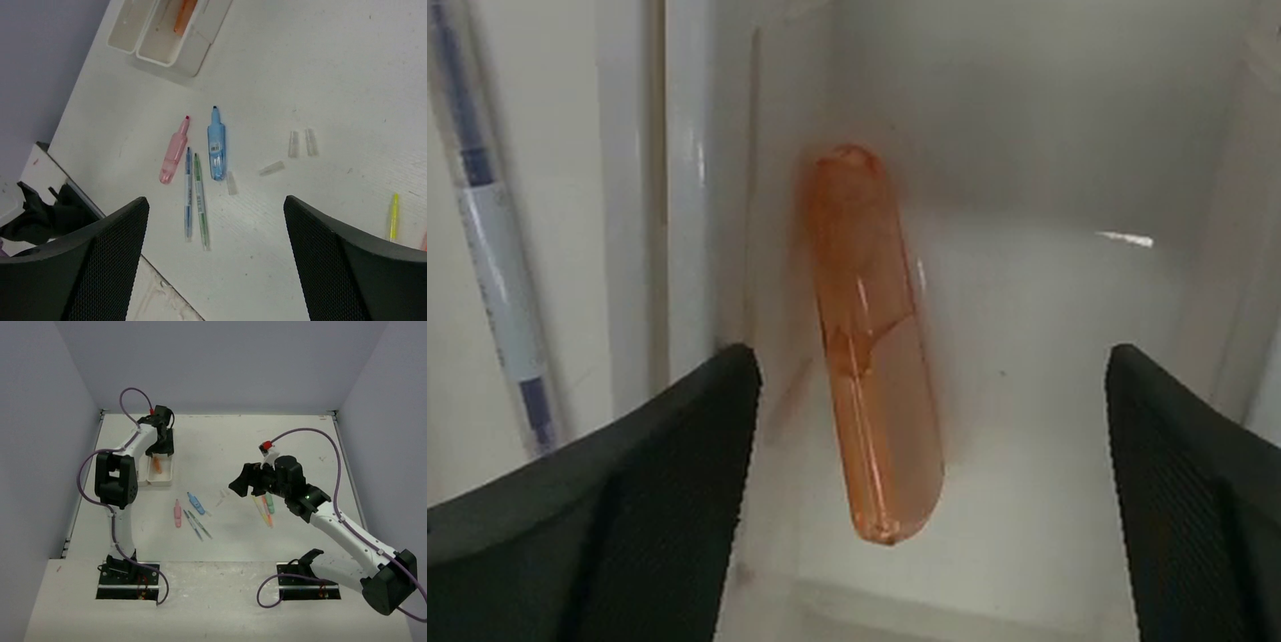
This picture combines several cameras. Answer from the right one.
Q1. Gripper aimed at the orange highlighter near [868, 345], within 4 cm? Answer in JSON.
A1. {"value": true}

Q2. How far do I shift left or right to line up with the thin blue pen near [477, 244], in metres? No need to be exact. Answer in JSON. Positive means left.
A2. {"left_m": 0.11}

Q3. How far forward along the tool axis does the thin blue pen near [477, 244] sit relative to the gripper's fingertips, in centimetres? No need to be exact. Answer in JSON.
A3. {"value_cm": 6}

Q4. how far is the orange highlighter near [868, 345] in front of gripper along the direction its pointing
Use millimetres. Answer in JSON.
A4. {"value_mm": 27}

